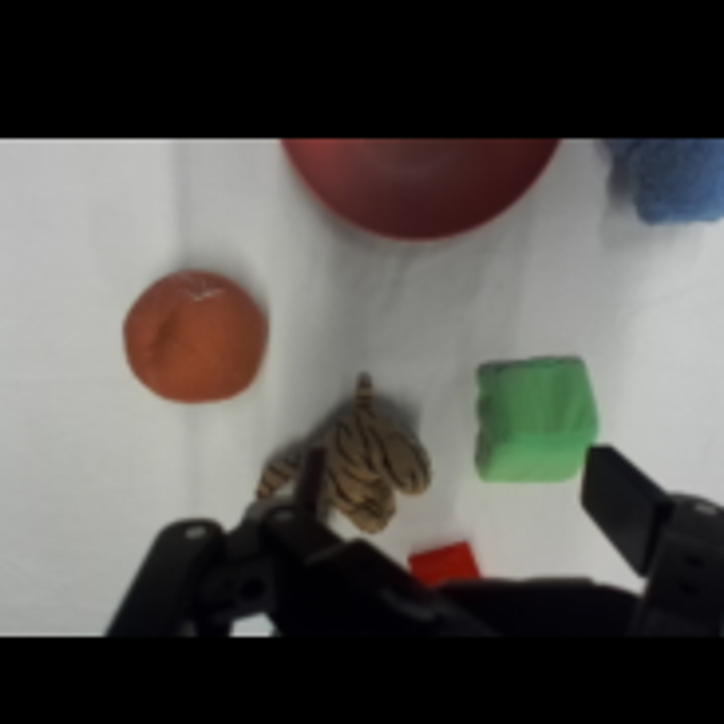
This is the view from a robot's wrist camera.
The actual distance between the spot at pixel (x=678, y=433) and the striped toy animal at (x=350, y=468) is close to 28.1 cm.
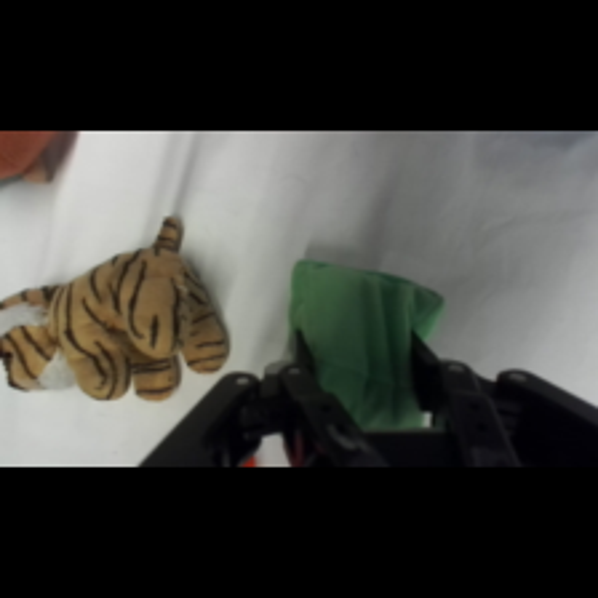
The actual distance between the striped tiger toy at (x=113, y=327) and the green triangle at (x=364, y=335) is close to 13.3 cm.
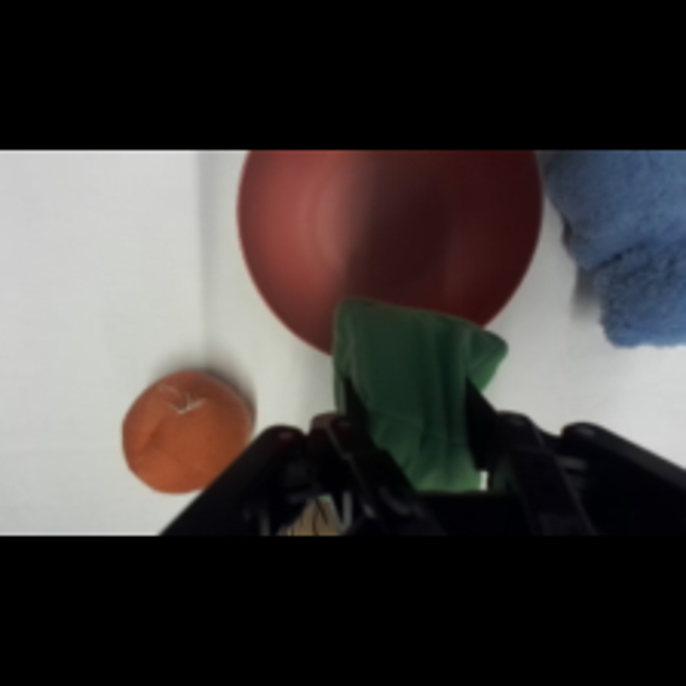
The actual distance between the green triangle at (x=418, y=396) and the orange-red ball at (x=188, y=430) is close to 18.5 cm.
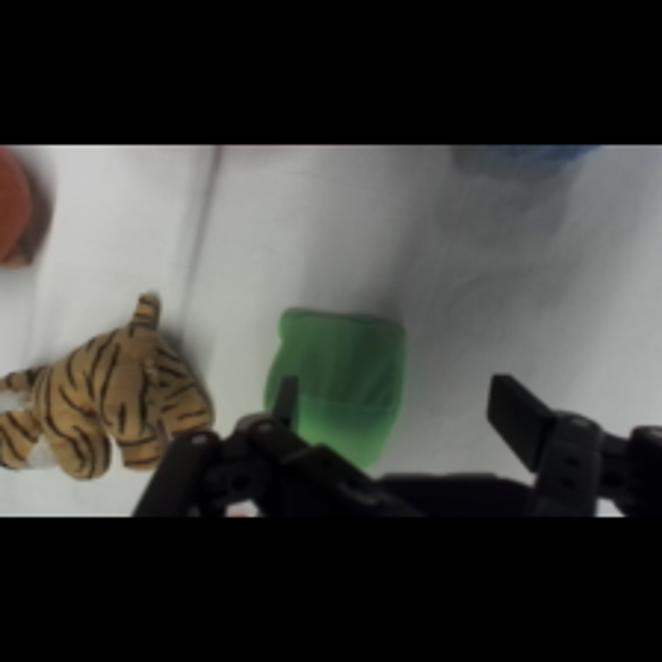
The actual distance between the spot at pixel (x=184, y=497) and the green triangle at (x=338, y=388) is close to 12.9 cm.
